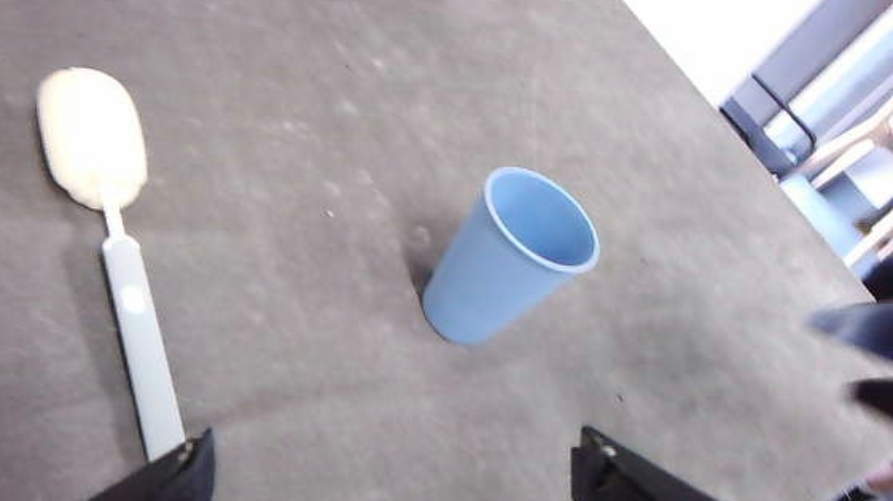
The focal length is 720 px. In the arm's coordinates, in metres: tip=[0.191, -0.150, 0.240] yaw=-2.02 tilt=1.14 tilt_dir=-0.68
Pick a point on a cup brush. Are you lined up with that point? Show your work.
Cup brush: at (115, 244)
Spot straight below the gripper: below the image
Offset right in the image ≈ -0.071 m
Offset up in the image ≈ 0.225 m
Image right, in the arm's axes = (cos(yaw), sin(yaw)) = (cos(-2.02), sin(-2.02)) = (-0.434, -0.901)
Image up, in the arm's axes = (-sin(yaw), cos(yaw)) = (0.901, -0.434)
Move = offset right * image right + offset up * image up = -0.071 * (-0.434, -0.901) + 0.225 * (0.901, -0.434) = (0.234, -0.034) m
New position = tip + move = (0.191, -0.150) + (0.234, -0.034) = (0.425, -0.184) m
Distance to move = sqrt(0.234^2 + (-0.034)^2) = 0.236 m
Lined up (within 0.02 m)? 0.236 >= 0.02, so no
